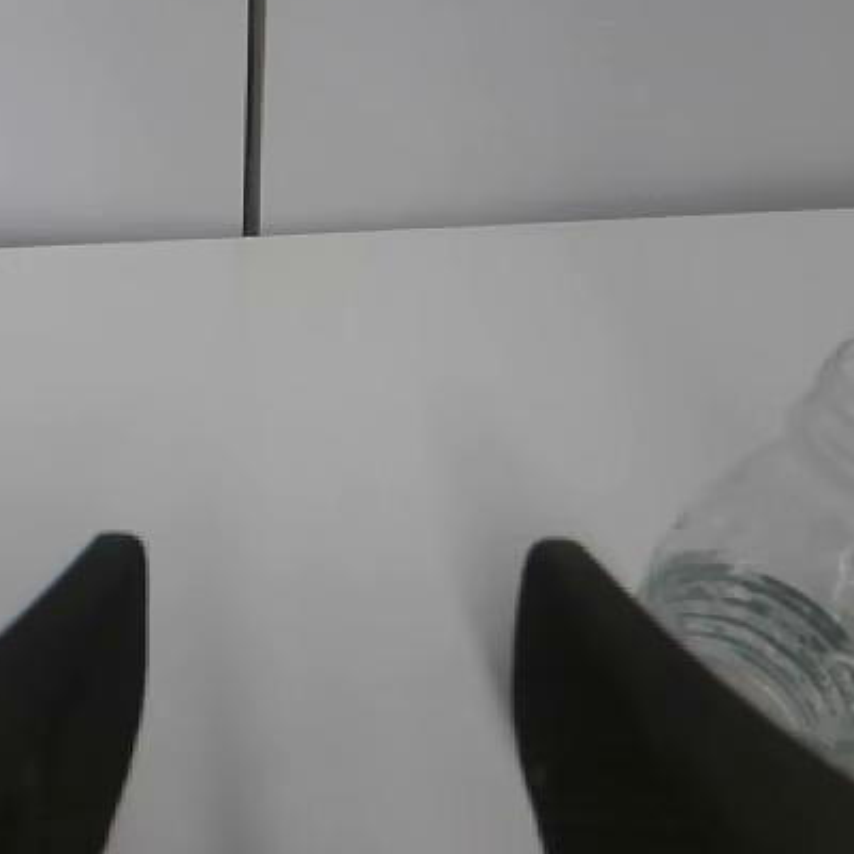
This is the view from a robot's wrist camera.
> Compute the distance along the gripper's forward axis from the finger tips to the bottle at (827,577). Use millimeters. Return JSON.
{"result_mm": 79}
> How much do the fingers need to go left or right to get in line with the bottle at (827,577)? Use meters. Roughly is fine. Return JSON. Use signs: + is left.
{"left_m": -0.10}
